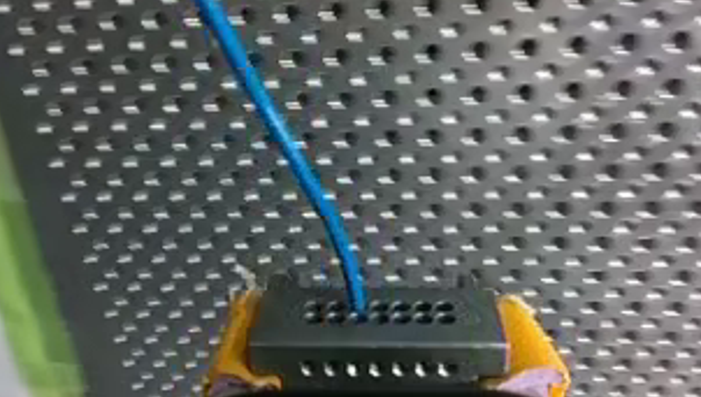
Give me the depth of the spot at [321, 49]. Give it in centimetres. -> 30.9 centimetres.
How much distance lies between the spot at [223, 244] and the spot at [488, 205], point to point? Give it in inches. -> 5.6 inches.
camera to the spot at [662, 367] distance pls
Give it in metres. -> 0.377 metres.
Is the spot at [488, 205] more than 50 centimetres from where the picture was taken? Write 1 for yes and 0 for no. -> 0
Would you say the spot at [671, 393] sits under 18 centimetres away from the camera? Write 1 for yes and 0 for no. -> 0
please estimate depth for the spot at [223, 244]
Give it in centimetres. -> 37.6 centimetres.
